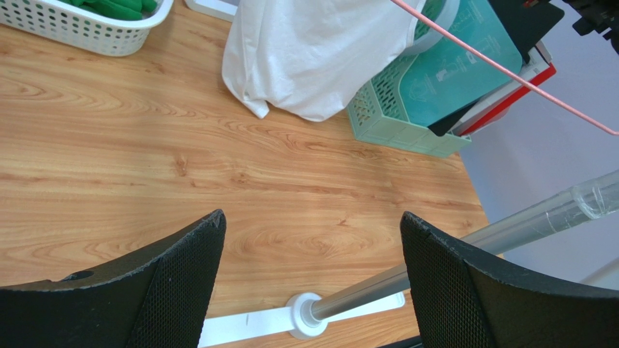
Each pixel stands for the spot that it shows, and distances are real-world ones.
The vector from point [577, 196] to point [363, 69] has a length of 39.8 cm.
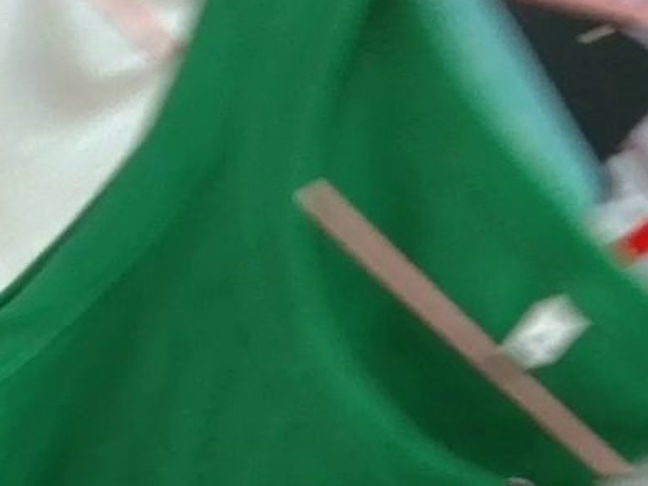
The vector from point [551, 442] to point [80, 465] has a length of 18.0 cm.
